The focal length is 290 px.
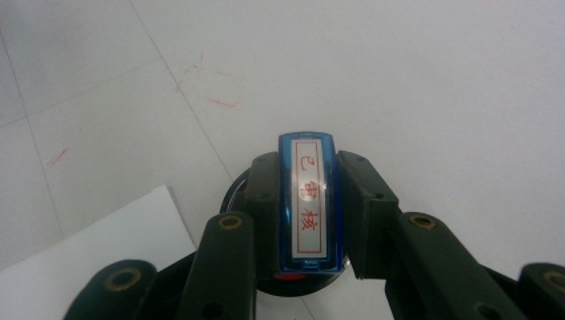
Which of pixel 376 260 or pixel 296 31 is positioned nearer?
pixel 376 260

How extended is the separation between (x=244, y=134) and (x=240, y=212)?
10.8cm

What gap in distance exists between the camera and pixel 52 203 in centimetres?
16.0

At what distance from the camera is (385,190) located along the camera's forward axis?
0.077m

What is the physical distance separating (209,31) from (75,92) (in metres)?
0.100

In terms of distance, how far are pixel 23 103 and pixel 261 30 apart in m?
0.166

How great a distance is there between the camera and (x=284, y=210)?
8.4cm

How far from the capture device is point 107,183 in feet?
0.540

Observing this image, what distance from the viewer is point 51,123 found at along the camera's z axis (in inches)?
7.11

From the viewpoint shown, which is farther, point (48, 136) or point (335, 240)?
point (48, 136)

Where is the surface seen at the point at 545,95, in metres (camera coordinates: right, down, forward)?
(0.172, -0.042, 0.188)

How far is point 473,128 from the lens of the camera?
0.178 meters

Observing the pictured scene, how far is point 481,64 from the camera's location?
0.653 ft

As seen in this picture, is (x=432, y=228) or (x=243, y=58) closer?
(x=432, y=228)

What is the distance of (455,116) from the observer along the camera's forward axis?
0.596 ft

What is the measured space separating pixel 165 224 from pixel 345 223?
10.8cm

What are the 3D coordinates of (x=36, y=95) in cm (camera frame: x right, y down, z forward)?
(-16.2, -4.2, 18.9)

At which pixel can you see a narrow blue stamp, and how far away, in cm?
(309, 200), 8.3 cm
